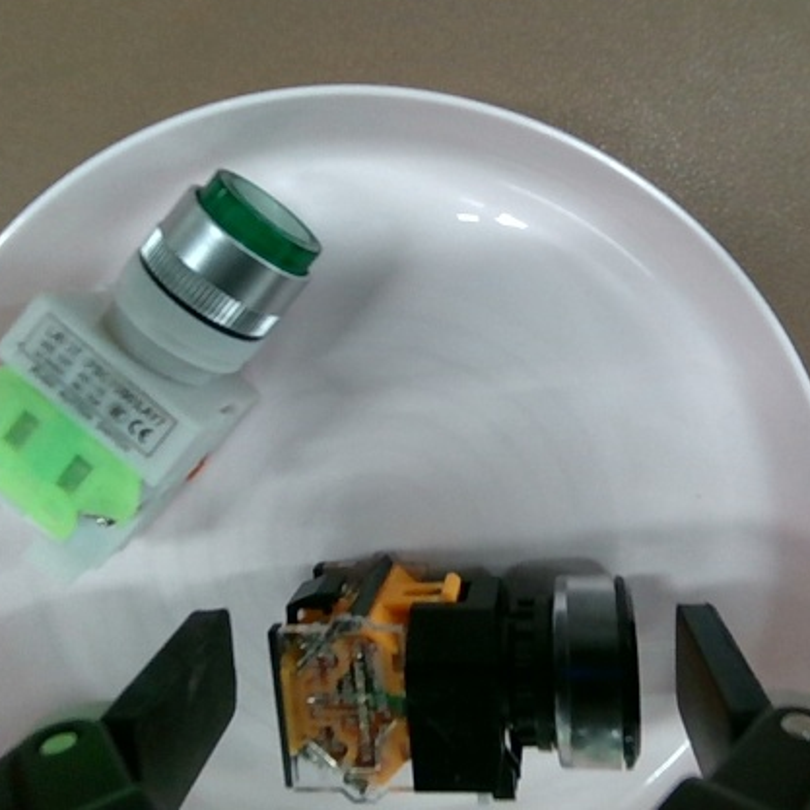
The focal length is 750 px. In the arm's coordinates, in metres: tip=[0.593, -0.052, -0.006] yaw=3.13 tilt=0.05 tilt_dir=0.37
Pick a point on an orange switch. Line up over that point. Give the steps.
Orange switch: pixel (441, 673)
Where the gripper would land: (453, 620)
Error right in the image ≈ 0.000 m
Error up in the image ≈ 0.005 m (as if seen from straight overhead; perspective puts the point's pixel below the landing spot)
Image right, in the arm's axes = (cos(yaw), sin(yaw)) = (cos(3.13), sin(3.13)) = (-1.000, 0.012)
Image up, in the arm's axes = (-sin(yaw), cos(yaw)) = (-0.012, -1.000)
Move = error right × image right + error up × image up = 0.000 × (-1.000, 0.012) + 0.005 × (-0.012, -1.000) = (0.000, -0.005) m
New position = tip + move = (0.593, -0.052) + (0.000, -0.005) = (0.593, -0.057) m
Distance to move = √(0.000² + (-0.005)²) = 0.005 m
Already lined up (within 0.02 m)? 0.005 < 0.02, so yes
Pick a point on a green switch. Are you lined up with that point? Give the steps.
Green switch: pixel (119, 383)
Where the gripper would land: (453, 620)
Error right in the image ≈ -0.054 m
Error up in the image ≈ 0.058 m
Image right, in the arm's axes = (cos(yaw), sin(yaw)) = (cos(3.13), sin(3.13)) = (-1.000, 0.012)
Image up, in the arm's axes = (-sin(yaw), cos(yaw)) = (-0.012, -1.000)
Move = error right × image right + error up × image up = -0.054 × (-1.000, 0.012) + 0.058 × (-0.012, -1.000) = (0.053, -0.059) m
New position = tip + move = (0.593, -0.052) + (0.053, -0.059) = (0.646, -0.111) m
Distance to move = √(0.053² + (-0.059)²) = 0.079 m
Lined up (within 0.02 m)? 0.079 ≥ 0.02, so no
